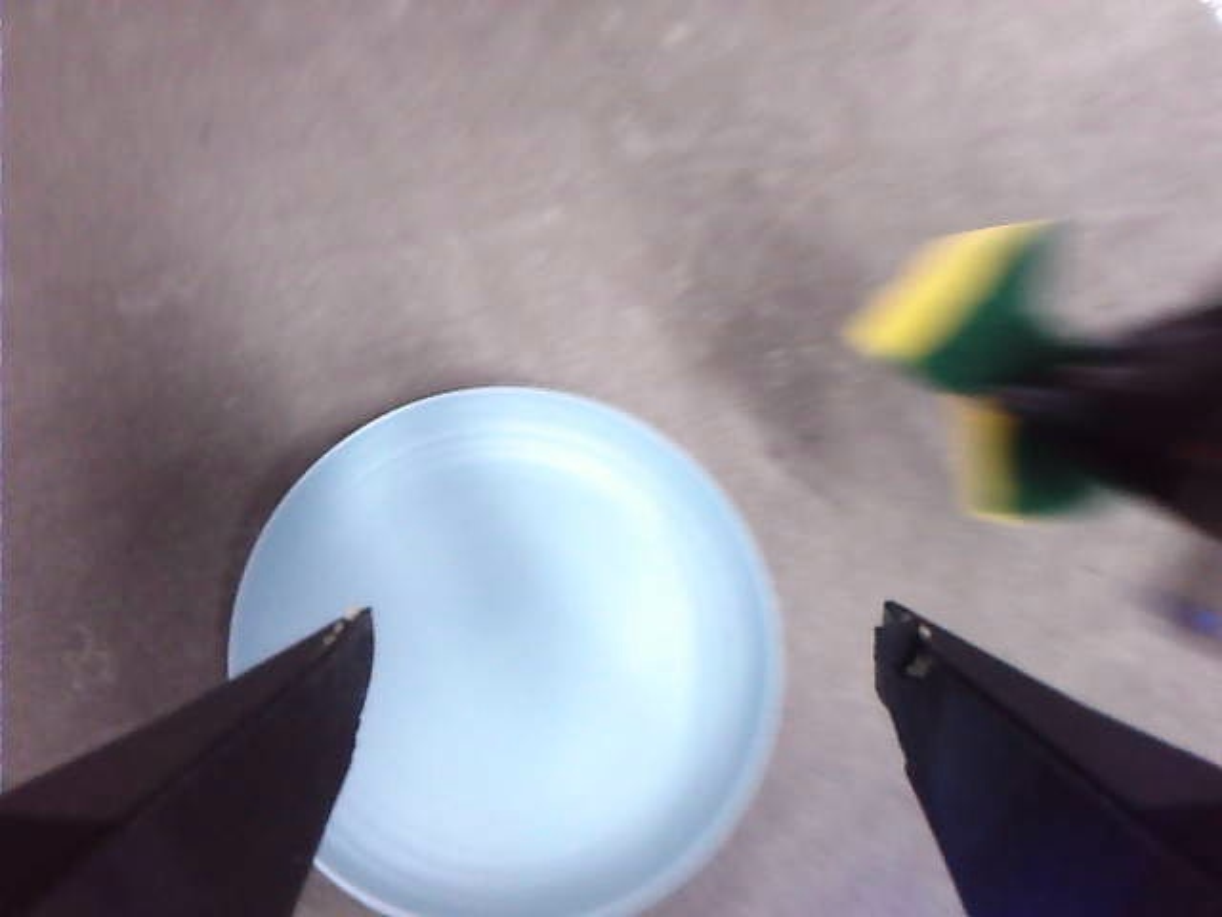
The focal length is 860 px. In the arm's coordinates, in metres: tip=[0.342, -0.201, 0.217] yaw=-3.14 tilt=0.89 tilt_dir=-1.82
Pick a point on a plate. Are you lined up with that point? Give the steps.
Plate: at (575, 702)
Going straight down, the gripper lands at: (457, 806)
Error right in the image ≈ 0.041 m
Error up in the image ≈ 0.037 m
Image right, in the arm's axes = (cos(yaw), sin(yaw)) = (cos(-3.14), sin(-3.14)) = (-1.000, -0.002)
Image up, in the arm's axes = (-sin(yaw), cos(yaw)) = (0.002, -1.000)
Move = error right · image right + error up · image up = 0.041 · (-1.000, -0.002) + 0.037 · (0.002, -1.000) = (-0.041, -0.037) m
Target = tip + move = (0.342, -0.201) + (-0.041, -0.037) = (0.301, -0.238) m
Distance to move = √((-0.041)² + (-0.037)²) = 0.055 m
Lined up (within 0.02 m)? 0.055 ≥ 0.02, so no
